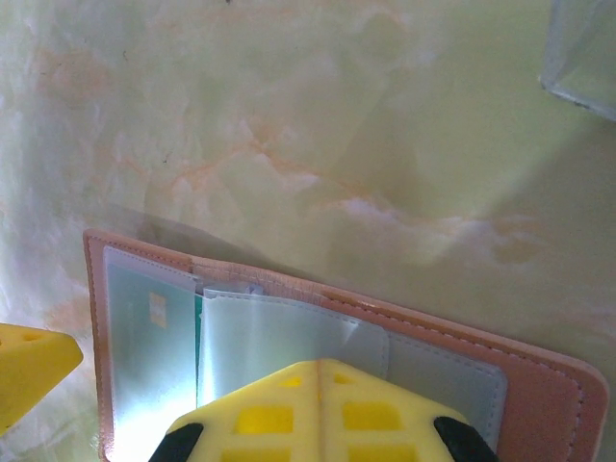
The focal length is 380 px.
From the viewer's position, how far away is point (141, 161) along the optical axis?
0.136m

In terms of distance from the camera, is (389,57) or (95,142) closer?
(389,57)

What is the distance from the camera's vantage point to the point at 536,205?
0.223 ft

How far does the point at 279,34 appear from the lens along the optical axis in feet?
0.311

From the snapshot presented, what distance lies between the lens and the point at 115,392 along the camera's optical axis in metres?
0.142

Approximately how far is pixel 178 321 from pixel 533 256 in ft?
0.320

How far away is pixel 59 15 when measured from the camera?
156 mm

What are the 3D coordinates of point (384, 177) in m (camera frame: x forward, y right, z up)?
(0.084, 0.016, 0.012)

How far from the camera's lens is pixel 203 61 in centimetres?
11.1

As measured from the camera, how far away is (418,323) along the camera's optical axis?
81 mm

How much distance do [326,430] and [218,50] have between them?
10.1 cm

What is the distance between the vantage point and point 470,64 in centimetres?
7.1

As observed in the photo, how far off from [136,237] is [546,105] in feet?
0.445

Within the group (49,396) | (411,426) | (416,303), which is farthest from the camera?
(49,396)

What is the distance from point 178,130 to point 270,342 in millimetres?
74

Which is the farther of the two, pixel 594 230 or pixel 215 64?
pixel 215 64

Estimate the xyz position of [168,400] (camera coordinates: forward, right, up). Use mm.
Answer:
(126, -48, -57)
